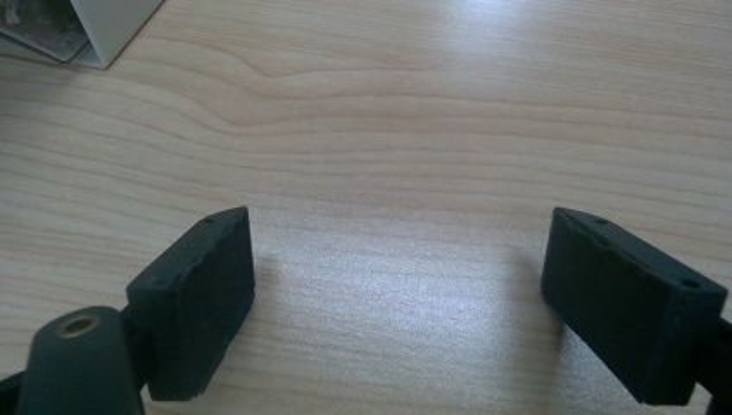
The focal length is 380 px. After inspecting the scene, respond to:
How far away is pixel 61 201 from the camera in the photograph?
11.9 centimetres

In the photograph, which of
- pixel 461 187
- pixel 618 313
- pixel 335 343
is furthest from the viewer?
pixel 461 187

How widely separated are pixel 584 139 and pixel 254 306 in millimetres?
121

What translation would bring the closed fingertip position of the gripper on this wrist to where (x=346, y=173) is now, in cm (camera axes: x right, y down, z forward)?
(-1.5, -1.7, 1.1)

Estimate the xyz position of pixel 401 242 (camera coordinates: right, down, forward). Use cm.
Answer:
(1.1, 1.1, 11.2)

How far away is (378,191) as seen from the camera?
120 millimetres

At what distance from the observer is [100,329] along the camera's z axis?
0.054m

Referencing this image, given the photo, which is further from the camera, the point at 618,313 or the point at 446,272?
the point at 446,272

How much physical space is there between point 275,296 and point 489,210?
0.069 m

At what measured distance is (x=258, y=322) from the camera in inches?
3.98

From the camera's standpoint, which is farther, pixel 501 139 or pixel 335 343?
pixel 501 139

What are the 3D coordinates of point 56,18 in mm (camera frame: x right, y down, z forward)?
(-109, -66, 131)

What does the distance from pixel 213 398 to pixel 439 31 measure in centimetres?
15.2

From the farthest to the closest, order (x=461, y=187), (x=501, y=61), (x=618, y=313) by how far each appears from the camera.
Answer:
1. (x=501, y=61)
2. (x=461, y=187)
3. (x=618, y=313)

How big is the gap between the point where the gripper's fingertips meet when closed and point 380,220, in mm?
6

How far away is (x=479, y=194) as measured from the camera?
11.9 centimetres

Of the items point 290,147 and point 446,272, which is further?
point 290,147

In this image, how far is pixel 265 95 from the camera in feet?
0.457

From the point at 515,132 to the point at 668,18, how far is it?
3.85 inches

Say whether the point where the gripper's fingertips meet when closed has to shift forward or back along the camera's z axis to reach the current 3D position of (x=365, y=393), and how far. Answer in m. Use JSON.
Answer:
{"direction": "back", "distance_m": 0.019}

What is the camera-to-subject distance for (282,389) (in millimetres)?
93

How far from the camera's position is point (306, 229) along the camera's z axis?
0.374 feet

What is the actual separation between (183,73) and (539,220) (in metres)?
0.139

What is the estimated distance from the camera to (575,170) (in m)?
0.124

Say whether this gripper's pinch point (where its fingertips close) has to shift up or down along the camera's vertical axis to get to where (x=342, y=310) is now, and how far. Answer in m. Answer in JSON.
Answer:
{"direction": "down", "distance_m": 0.022}

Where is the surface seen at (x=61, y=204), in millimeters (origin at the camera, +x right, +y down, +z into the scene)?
(-96, -1, 118)

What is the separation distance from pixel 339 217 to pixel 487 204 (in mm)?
47
